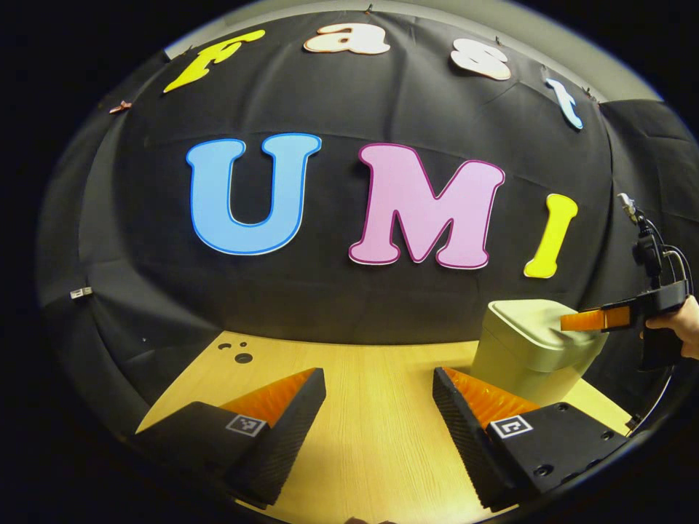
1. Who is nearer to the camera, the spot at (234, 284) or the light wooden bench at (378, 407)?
The light wooden bench at (378, 407)
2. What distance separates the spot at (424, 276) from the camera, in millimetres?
555 mm
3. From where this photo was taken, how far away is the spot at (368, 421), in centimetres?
36.5 cm
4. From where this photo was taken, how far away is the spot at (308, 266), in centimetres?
54.0 cm
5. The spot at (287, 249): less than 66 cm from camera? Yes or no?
Yes
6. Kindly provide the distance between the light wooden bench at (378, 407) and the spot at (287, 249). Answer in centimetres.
44.8 cm
